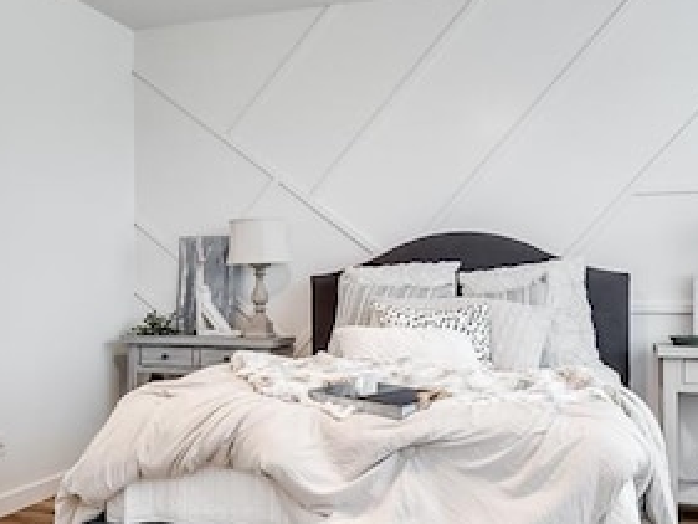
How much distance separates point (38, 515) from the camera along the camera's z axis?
3847 mm

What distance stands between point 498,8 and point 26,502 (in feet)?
11.8

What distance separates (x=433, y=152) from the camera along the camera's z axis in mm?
4435

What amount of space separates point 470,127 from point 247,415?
2.65 m

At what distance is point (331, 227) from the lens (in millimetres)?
4601

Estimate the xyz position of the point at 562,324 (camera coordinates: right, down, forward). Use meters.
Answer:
(0.98, 0.29, 3.68)

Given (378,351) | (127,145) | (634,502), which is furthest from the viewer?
(127,145)

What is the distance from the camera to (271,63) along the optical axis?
4.75m

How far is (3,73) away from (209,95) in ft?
4.19

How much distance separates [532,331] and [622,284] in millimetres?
778

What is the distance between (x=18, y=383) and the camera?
157 inches

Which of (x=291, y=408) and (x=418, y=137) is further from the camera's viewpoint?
(x=418, y=137)

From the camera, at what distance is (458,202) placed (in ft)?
14.4

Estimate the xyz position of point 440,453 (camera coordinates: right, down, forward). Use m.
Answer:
(0.23, 0.49, 2.02)

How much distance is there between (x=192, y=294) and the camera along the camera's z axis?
481 centimetres

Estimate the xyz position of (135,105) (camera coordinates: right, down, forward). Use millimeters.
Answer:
(-1344, -973, 5024)

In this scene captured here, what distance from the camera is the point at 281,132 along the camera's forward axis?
186 inches

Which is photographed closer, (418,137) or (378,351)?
(378,351)

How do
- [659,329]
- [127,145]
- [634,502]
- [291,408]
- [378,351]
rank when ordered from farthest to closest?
1. [127,145]
2. [659,329]
3. [378,351]
4. [291,408]
5. [634,502]

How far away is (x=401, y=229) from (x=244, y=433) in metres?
2.48

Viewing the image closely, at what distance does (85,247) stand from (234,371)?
201 cm

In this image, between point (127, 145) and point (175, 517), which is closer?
point (175, 517)

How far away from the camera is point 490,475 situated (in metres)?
1.98
